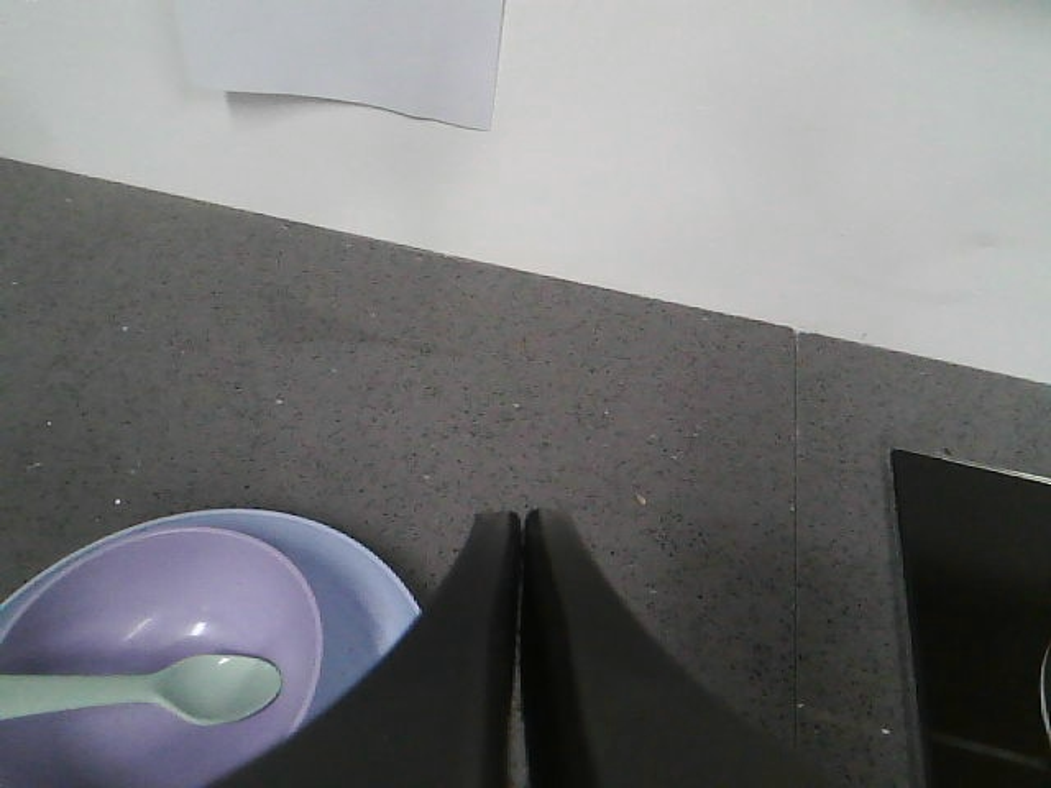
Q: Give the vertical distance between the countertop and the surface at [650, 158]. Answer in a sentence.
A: Measured up from the countertop, the surface at [650, 158] is at 11.3cm.
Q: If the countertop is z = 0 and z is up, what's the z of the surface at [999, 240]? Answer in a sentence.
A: Measured up from the countertop, the surface at [999, 240] is at 10.3cm.
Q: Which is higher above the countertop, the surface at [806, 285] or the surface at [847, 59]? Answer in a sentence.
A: The one that's higher is the surface at [847, 59].
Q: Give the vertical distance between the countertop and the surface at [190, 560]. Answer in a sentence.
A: Measured up from the countertop, the surface at [190, 560] is at 3.9cm.
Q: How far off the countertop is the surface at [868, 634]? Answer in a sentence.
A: The surface at [868, 634] is 0.0cm above the countertop.
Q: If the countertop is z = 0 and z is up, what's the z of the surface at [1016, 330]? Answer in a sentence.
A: Measured up from the countertop, the surface at [1016, 330] is at 3.9cm.
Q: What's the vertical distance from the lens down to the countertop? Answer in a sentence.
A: The lens's height over the countertop is 38.8cm.
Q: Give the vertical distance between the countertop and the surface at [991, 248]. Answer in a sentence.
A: The surface at [991, 248] is 9.6cm above the countertop.
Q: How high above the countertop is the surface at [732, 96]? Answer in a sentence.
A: Measured up from the countertop, the surface at [732, 96] is at 16.3cm.
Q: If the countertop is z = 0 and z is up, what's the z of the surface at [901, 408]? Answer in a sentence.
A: The surface at [901, 408] is 0.0cm above the countertop.
